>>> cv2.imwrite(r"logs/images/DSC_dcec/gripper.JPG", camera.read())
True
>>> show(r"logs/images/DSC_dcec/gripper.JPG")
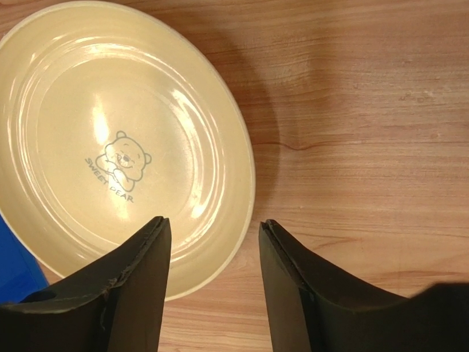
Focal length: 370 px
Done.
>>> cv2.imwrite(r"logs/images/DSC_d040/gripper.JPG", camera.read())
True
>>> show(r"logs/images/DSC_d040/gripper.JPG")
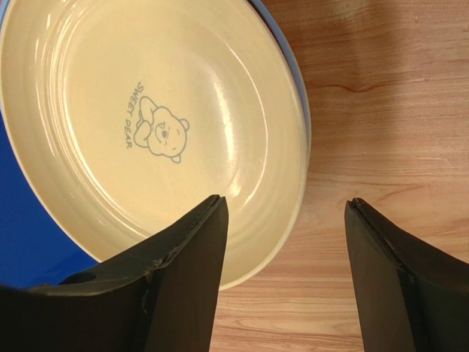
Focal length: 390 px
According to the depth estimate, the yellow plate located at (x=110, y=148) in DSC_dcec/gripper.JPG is 24.8 centimeters from the camera.
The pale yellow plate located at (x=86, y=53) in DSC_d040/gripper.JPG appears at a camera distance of 24.1 centimeters.
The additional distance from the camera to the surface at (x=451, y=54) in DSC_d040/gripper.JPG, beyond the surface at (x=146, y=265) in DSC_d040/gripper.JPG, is 10.0 centimeters.
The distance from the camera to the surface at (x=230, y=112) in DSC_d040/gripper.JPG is 22.0 centimeters.
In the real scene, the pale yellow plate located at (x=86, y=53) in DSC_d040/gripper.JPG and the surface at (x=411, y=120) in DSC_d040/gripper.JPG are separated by 19.6 centimeters, point to point.
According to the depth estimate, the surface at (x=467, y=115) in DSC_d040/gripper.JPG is 19.5 centimeters from the camera.
